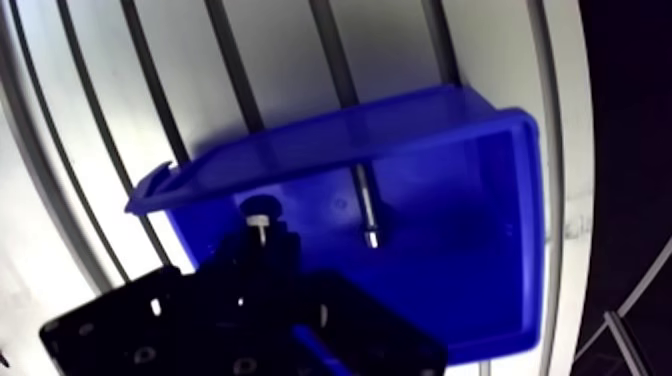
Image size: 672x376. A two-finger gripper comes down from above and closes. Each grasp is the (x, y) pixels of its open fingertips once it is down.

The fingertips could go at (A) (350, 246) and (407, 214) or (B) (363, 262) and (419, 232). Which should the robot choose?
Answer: A

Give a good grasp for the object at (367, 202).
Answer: [[341, 224], [399, 209]]

